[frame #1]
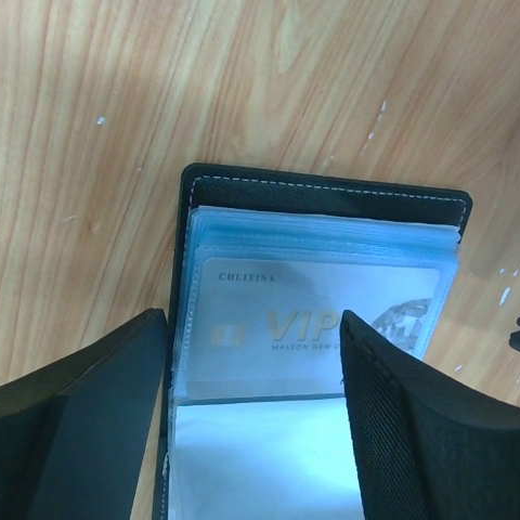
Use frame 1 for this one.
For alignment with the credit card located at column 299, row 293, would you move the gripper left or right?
right

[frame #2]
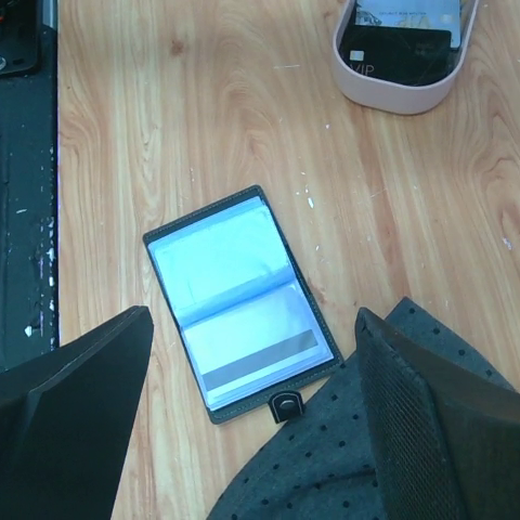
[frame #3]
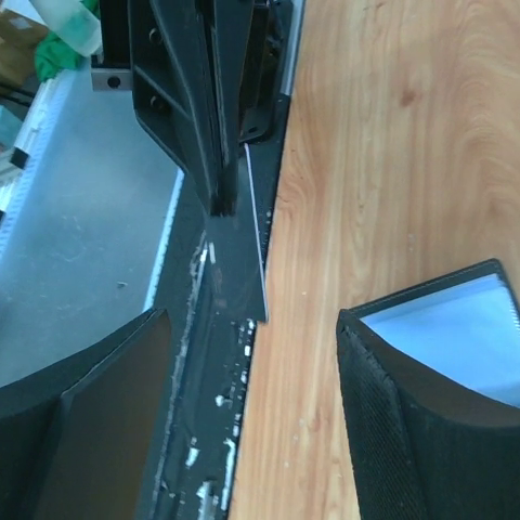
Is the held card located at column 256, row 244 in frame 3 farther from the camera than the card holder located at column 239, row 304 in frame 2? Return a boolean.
False

